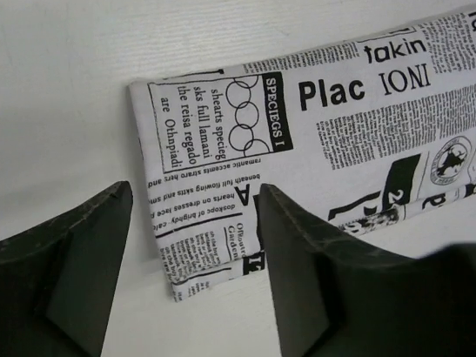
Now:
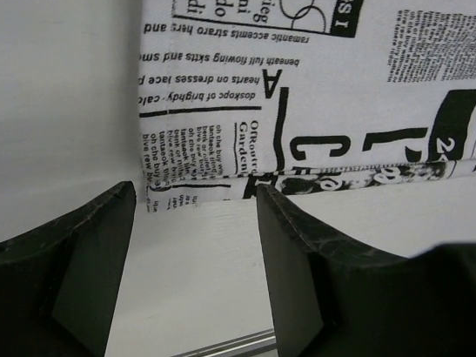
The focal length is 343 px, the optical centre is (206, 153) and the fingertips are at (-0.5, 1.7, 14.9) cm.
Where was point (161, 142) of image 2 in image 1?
[173, 251]
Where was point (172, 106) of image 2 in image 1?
[176, 226]
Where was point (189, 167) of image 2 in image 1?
[195, 264]
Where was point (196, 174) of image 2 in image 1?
[203, 266]
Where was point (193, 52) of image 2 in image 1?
[181, 189]
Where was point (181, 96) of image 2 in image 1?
[180, 218]
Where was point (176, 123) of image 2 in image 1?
[180, 236]
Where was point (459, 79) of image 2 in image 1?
[397, 152]
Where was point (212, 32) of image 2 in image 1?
[191, 174]
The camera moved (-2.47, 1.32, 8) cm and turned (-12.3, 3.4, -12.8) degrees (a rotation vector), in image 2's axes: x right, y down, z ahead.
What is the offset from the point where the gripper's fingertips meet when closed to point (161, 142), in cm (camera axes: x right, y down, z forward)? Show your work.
Same point in image 1: (173, 251)
Lens distortion: small
Corrected for the turn = (173, 251) rotated by (12.3, -3.4, 12.8) degrees = (142, 164)
Parallax in y = 164 - 142 = 22 px
Pixels from centre = 164 - 153 = 11 px
Depth = (focal length * move down - pixels from centre * move ahead) / parallax = (343 * 1.32 - 11 * 8) / 22 = (452.76 - 88) / 22 = 364.76 / 22 = 16.6 cm
Right of the camera = (x - centre x) * depth / focal length = (161 - 206) * 16.6 / 343 = -2.2 cm
Down from the camera = (y - centre y) * depth / focal length = (142 - 153) * 16.6 / 343 = -0.5 cm
Offset = (right, down, depth) - fingertips = (-2.2, -0.5, 16.6) - (-0.5, 1.7, 14.9) = (-1.7, -2.2, 1.7) cm
Would closing now pinch that exact spot? no
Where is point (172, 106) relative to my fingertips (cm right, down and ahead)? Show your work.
Same point in image 1: (176, 226)
Lens distortion: small
Corrected for the turn = (176, 226) rotated by (12.3, -3.4, 12.8) degrees = (149, 142)
Parallax in y = 142 - 106 = 36 px
Pixels from centre = 142 - 153 = -11 px
Depth = (focal length * move down - pixels from centre * move ahead) / parallax = (343 * 1.32 - (-11) * 8) / 36 = (452.76 - (-88)) / 36 = 540.76 / 36 = 15.0 cm
Right of the camera = (x - centre x) * depth / focal length = (172 - 206) * 15.0 / 343 = -1.5 cm
Down from the camera = (y - centre y) * depth / focal length = (106 - 153) * 15.0 / 343 = -2.1 cm
Offset = (right, down, depth) - fingertips = (-1.5, -2.1, 15.0) - (-0.5, 1.7, 14.9) = (-1.0, -3.8, 0.1) cm
Would closing now pinch that exact spot? no
